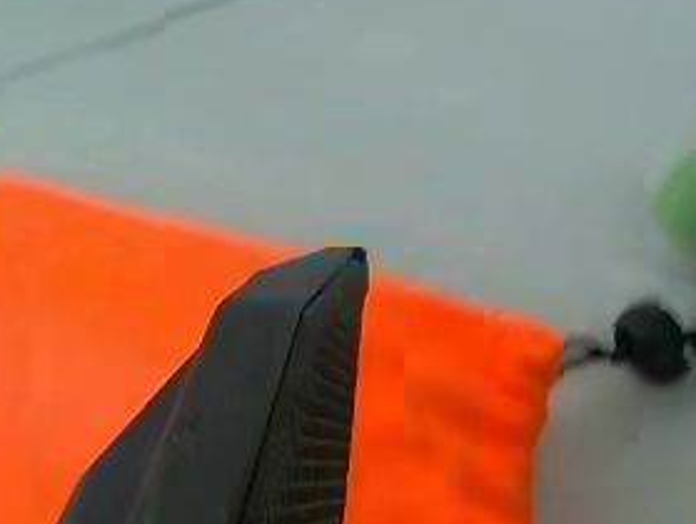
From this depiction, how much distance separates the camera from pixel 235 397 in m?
0.073

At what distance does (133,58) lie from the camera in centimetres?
34.0

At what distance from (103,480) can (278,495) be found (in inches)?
0.46

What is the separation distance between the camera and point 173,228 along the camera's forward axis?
0.243m

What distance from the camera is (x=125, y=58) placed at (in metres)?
0.340

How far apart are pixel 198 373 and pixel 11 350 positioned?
150mm

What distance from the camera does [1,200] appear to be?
24.6 cm

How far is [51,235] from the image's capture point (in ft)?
0.781

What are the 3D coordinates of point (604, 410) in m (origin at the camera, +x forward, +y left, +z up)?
(0.226, -0.060, -0.035)

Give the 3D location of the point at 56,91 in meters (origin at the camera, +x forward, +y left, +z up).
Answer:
(0.325, 0.091, 0.054)

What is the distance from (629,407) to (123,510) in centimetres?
17.9

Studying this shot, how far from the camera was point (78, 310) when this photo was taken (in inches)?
8.71

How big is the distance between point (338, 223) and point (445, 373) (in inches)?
2.96

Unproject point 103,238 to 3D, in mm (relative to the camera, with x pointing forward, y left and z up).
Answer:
(238, 56, 6)

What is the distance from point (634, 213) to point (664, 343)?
0.185ft

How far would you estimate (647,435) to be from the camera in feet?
0.722

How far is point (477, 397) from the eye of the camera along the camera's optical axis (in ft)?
0.681
